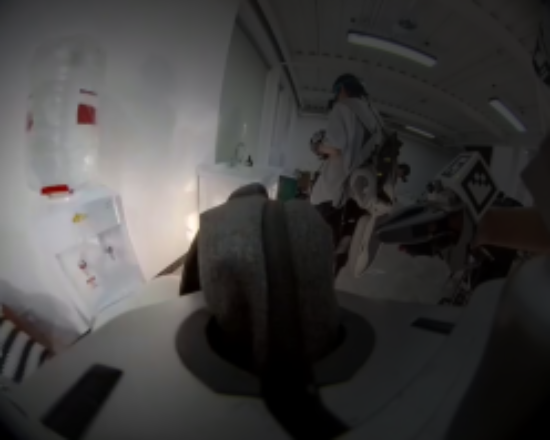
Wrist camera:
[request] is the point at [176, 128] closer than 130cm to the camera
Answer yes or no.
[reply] yes
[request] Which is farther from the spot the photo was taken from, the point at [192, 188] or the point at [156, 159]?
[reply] the point at [192, 188]
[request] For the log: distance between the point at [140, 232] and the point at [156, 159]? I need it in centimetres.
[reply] 45.3cm
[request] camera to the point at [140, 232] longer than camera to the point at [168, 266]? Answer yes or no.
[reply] no
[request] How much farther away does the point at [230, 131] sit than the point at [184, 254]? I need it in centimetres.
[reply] 36.0cm
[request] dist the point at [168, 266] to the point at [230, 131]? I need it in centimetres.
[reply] 151.2cm
